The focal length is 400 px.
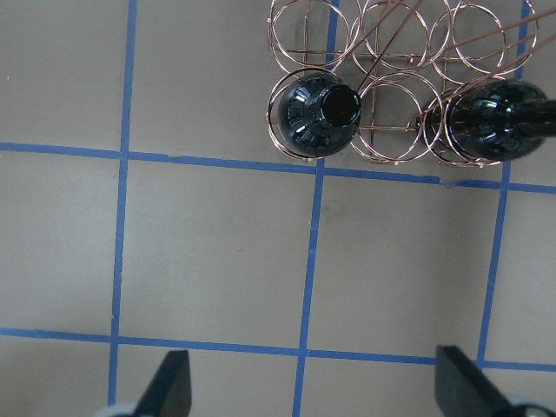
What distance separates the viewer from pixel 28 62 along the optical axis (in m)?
0.48

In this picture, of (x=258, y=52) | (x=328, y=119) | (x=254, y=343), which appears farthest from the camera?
(x=254, y=343)

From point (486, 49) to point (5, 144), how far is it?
0.61m

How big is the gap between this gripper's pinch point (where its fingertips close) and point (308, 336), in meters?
0.38

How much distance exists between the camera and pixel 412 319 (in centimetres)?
52.7

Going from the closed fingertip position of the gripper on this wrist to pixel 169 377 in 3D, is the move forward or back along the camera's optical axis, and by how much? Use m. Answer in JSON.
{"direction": "back", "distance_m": 0.037}

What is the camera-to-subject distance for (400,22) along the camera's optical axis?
19.29 inches

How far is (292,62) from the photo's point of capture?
1.612 ft

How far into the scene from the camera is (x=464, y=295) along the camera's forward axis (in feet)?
1.73

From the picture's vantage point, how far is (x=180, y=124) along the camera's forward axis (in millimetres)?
496

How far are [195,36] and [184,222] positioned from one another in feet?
0.75

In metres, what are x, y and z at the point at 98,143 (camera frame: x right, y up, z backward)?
(-0.228, 0.077, -0.496)

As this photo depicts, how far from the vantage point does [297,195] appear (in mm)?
508

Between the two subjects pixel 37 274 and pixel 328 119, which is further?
pixel 37 274

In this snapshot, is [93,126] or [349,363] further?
[349,363]

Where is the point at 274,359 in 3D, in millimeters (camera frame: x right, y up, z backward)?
(-12, -202, -528)

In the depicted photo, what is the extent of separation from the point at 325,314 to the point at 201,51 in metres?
0.36

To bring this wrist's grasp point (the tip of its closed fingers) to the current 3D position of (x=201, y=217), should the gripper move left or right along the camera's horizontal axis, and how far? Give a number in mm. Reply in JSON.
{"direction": "left", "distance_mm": 114}

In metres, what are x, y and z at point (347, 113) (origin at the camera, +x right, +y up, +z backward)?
(0.040, 0.057, -0.249)

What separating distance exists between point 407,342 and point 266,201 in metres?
0.26

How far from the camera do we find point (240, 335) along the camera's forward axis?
52.4 centimetres

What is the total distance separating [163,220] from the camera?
1.664 feet

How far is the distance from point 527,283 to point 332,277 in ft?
0.85

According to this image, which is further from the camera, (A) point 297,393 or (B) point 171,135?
(A) point 297,393

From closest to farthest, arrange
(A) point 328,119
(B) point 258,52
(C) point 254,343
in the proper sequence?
1. (A) point 328,119
2. (B) point 258,52
3. (C) point 254,343

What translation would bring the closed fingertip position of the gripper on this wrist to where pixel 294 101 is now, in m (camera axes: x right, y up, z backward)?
(-0.002, 0.148, -0.177)

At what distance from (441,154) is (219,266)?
1.011 feet
